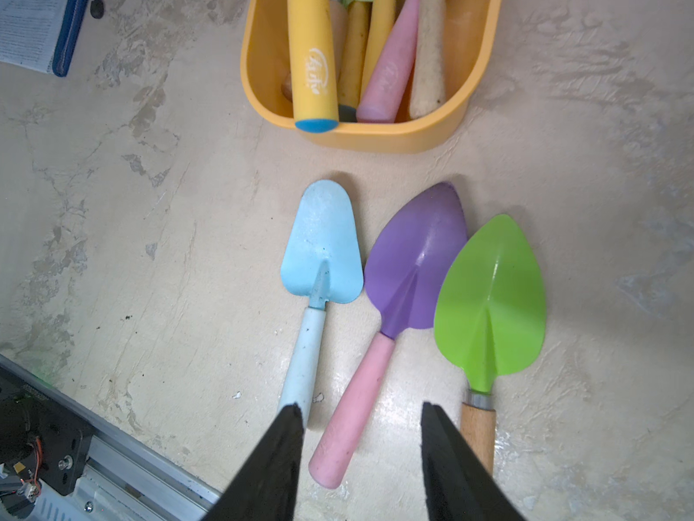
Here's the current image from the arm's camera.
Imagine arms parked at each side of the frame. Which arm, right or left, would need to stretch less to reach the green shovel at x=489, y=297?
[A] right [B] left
A
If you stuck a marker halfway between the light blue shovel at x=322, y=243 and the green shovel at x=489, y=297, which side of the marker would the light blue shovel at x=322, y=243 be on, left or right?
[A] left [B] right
A
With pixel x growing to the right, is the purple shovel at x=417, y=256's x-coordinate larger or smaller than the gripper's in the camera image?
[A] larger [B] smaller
A
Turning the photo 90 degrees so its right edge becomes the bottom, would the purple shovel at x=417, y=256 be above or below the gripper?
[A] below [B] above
A
